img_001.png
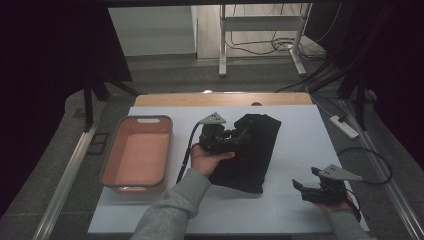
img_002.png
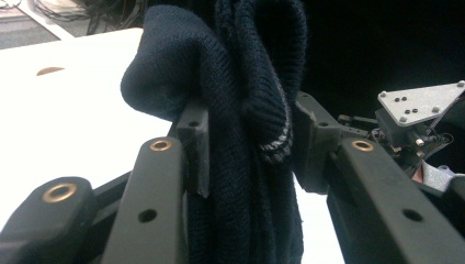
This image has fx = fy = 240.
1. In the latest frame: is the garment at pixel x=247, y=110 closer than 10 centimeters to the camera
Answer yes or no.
yes
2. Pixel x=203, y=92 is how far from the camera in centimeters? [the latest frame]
Roughly 8.8 centimeters from the viewpoint.
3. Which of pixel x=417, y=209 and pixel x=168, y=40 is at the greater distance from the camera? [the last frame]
Pixel x=168, y=40 is the more distant one.
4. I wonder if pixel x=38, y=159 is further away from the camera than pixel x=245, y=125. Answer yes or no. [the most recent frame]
yes
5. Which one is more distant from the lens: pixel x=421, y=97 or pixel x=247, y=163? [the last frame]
Pixel x=421, y=97 sits farther back.
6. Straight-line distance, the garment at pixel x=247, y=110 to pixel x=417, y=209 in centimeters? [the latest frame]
Straight line: 5.5 centimeters.
